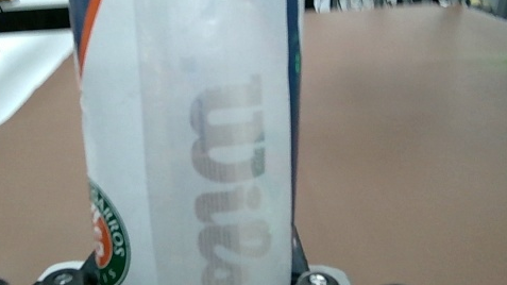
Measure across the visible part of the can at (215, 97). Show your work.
Actual span ≈ 5.8 cm
Endpoints: (80, 97), (299, 97)
Span in the image = 299 − 80 = 219 px
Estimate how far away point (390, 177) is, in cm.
52.3
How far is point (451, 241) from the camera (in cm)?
41.8
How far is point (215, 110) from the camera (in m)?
0.100
